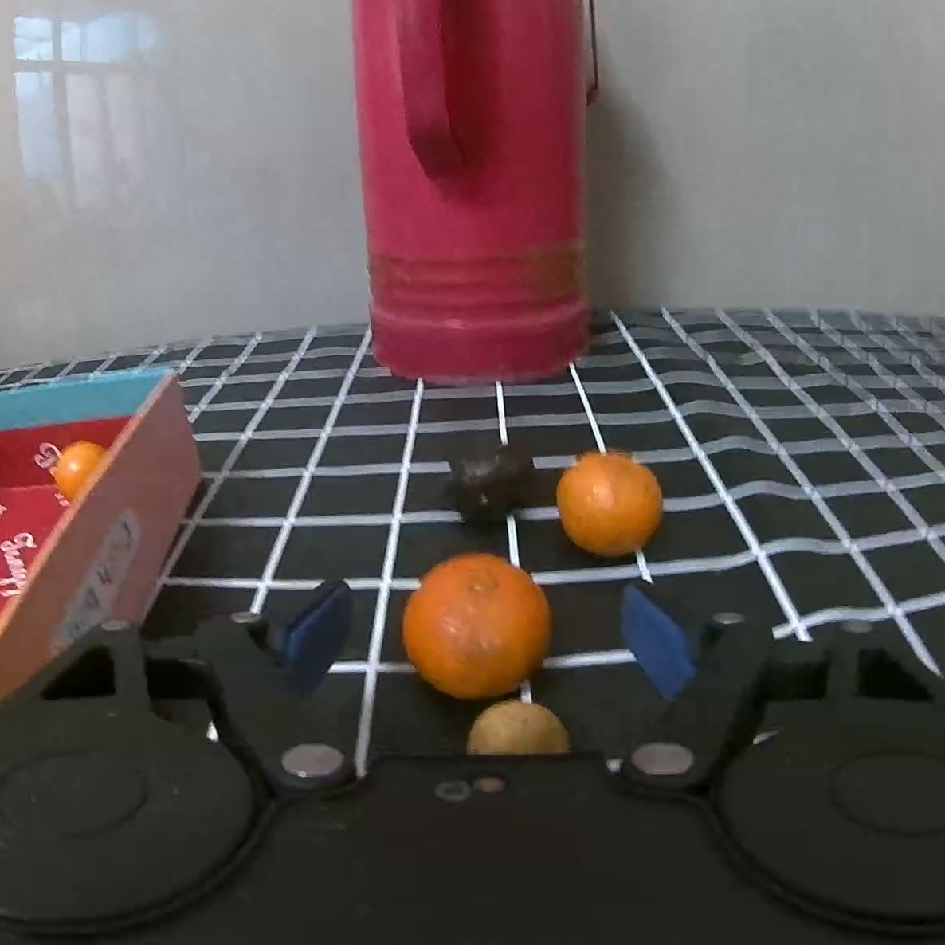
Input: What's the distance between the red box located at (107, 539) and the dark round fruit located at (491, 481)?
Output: 0.141 metres.
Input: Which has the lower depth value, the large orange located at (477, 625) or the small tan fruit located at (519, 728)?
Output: The small tan fruit.
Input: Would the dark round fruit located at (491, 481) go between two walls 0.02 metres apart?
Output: No.
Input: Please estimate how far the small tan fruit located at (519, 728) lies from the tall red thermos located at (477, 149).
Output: 0.269 metres.
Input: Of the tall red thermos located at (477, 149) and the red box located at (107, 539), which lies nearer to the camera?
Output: The red box.
